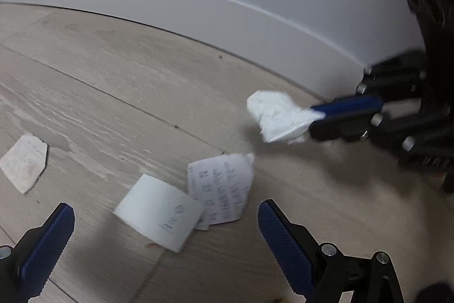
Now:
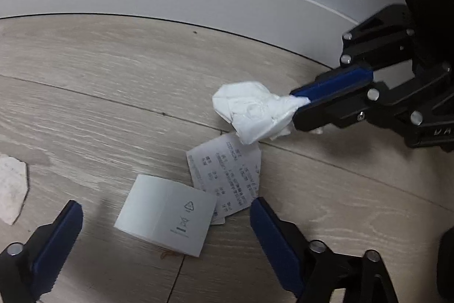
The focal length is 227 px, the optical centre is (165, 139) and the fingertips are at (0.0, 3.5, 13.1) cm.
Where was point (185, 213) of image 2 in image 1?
[174, 214]
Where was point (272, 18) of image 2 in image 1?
[292, 55]
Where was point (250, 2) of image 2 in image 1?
[274, 37]
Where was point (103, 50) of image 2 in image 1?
[133, 59]
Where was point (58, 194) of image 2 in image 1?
[70, 176]
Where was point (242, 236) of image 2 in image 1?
[219, 245]
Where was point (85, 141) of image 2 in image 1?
[102, 137]
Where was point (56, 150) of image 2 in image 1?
[76, 139]
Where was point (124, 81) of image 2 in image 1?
[147, 90]
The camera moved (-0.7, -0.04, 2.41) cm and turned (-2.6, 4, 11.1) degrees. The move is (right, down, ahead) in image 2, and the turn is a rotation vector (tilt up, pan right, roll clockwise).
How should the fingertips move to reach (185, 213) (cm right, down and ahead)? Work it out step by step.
Match in image 1: (174, 214)
Lens distortion: small
Corrected for the turn = (174, 214) rotated by (2.6, -4, -11.1) degrees = (171, 201)
Shift in x = 171 − 185 = -14 px
Pixels from centre = 171 − 165 = 6 px
Depth = (focal length × move right − pixels from centre × move ahead) ÷ shift = (227 × (-0.7) − 6 × 2.41) ÷ (-14) = (-158.9 − 14.46) ÷ (-14) = -173.36 ÷ (-14) = 12.4 cm
Right of the camera ≈ 1.1 cm
Down from the camera ≈ 4.2 cm
Offset = (right, down, depth) − fingertips = (1.1, 4.2, 12.4) − (0.0, 3.5, 13.1) = (1.1, 0.7, -0.7) cm
Is that point where the fingertips would close? yes
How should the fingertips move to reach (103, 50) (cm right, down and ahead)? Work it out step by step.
Match in image 1: (133, 59)
Lens distortion: too large to triangulate
Estimated depth ≈ 23.7 cm
Right of the camera ≈ -7.1 cm
Down from the camera ≈ -10.1 cm
Offset = (right, down, depth) − fingertips = (-7.1, -10.1, 23.7) − (0.0, 3.5, 13.1) = (-7.1, -13.6, 10.6) cm
Is that point where the fingertips would close? no
